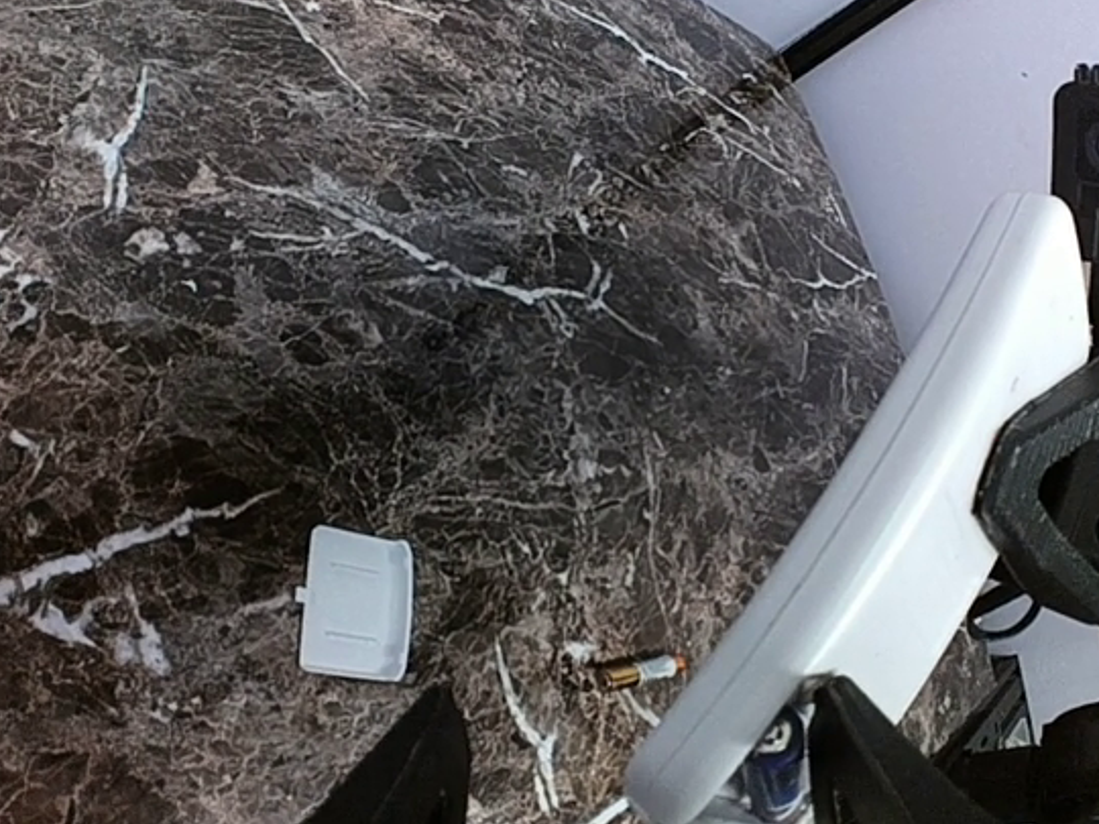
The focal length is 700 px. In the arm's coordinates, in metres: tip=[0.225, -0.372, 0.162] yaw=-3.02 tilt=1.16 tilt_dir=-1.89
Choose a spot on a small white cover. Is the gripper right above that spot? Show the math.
Small white cover: at (359, 597)
Going straight down, the gripper lands at: (640, 716)
Error right in the picture ≈ 0.012 m (measured in the arm's xy plane; from this camera angle, the point appears left of the landing spot)
Error up in the picture ≈ 0.040 m
Picture right, in the arm's axes = (cos(yaw), sin(yaw)) = (cos(-3.02), sin(-3.02)) = (-0.993, -0.121)
Picture up, in the arm's axes = (-sin(yaw), cos(yaw)) = (0.121, -0.993)
Move = error right × picture right + error up × picture up = 0.012 × (-0.993, -0.121) + 0.040 × (0.121, -0.993) = (-0.007, -0.041) m
Target = tip + move = (0.225, -0.372) + (-0.007, -0.041) = (0.218, -0.413) m
Length of the move = √((-0.007)² + (-0.041)²) = 0.042 m
Lined up (within 0.02 m)? 0.042 ≥ 0.02, so no
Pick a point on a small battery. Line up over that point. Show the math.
Small battery: at (774, 766)
Going straight down, the gripper lands at: (640, 716)
Error right in the picture ≈ 0.015 m
Error up in the picture ≈ -0.009 m
Picture right, in the arm's axes = (cos(yaw), sin(yaw)) = (cos(-3.02), sin(-3.02)) = (-0.993, -0.121)
Picture up, in the arm's axes = (-sin(yaw), cos(yaw)) = (0.121, -0.993)
Move = error right × picture right + error up × picture up = 0.015 × (-0.993, -0.121) + (-0.009) × (0.121, -0.993) = (-0.016, 0.007) m
Target = tip + move = (0.225, -0.372) + (-0.016, 0.007) = (0.209, -0.365) m
Length of the move = √((-0.016)² + 0.007²) = 0.017 m
Already lined up (within 0.02 m)? 0.017 < 0.02, so yes
